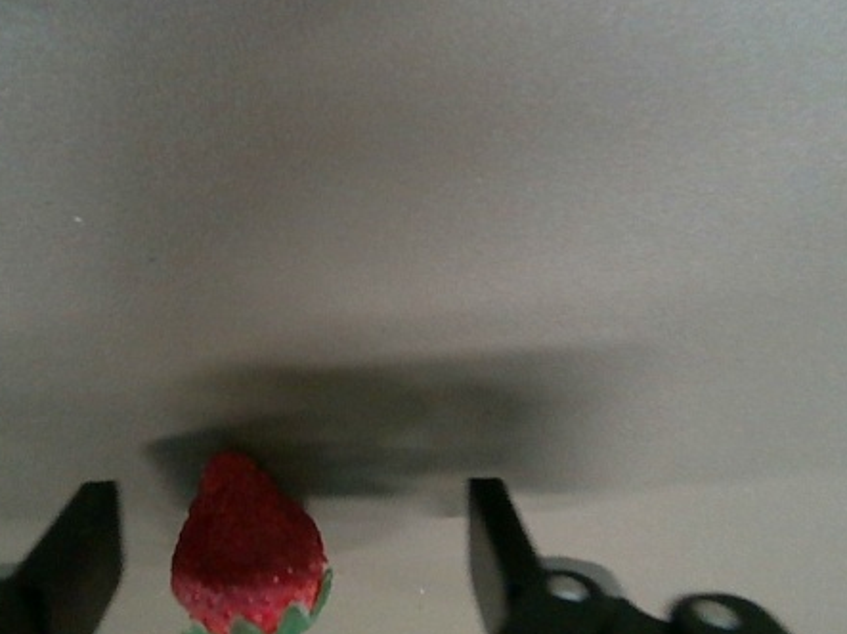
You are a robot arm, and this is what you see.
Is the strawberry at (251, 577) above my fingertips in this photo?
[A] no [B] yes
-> [A]
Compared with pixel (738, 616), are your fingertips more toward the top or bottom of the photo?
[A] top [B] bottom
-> [A]
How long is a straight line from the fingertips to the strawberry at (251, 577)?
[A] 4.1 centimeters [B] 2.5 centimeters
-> [B]
